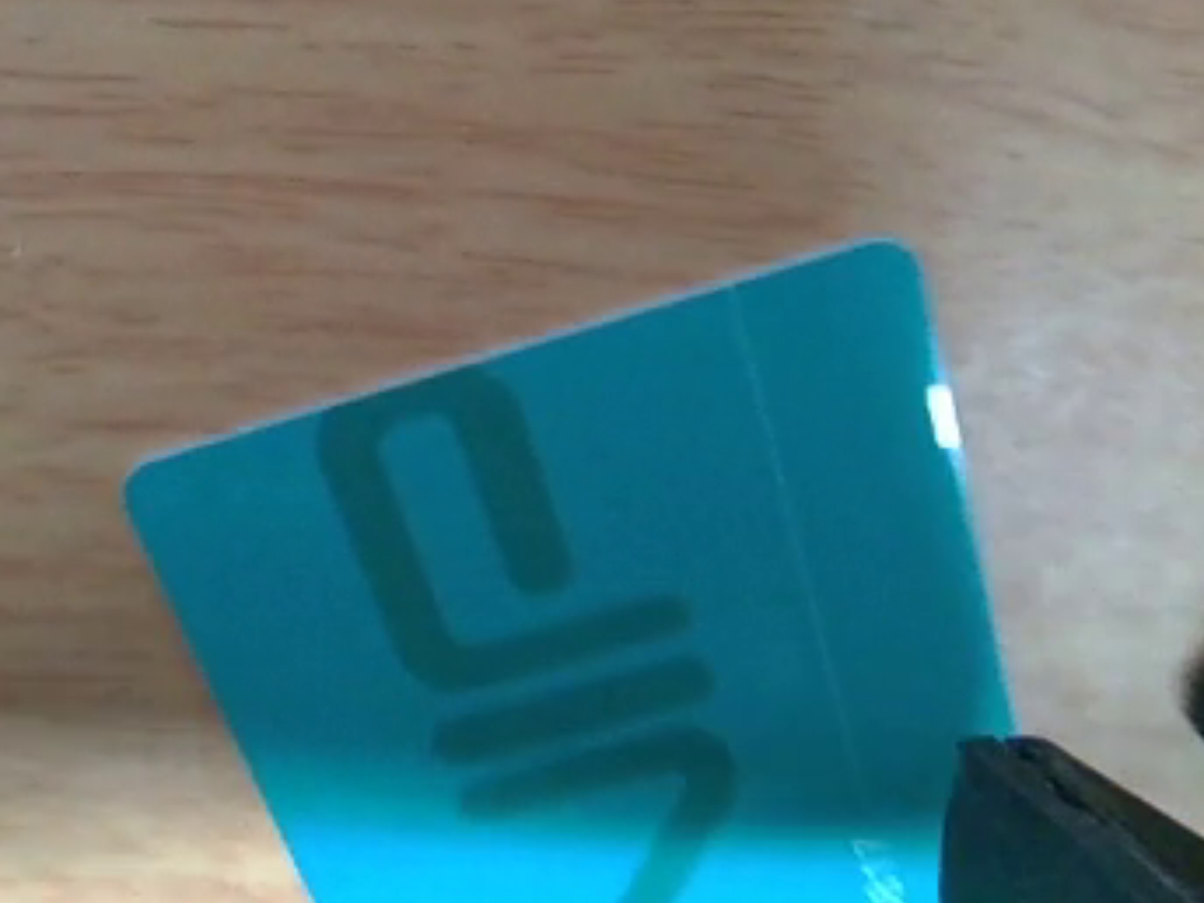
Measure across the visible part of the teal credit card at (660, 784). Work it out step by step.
Physical size ≈ 5.3 cm
Opposite edges: (310, 890), (1001, 682)
Apparent size = √((1001 - 310)² + (890 - 682)²) = 722 px
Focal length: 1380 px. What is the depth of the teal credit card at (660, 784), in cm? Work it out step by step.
Distance = focal length × physical size / apparent size = 1380 × 5.3 / 722 = 10.1 cm
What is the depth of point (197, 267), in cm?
8.6
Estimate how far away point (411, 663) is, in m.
0.097
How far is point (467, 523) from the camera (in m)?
0.093
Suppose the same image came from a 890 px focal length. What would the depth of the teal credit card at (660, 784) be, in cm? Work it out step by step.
Distance = focal length × physical size / apparent size = 890 × 5.3 / 722 = 6.5 cm
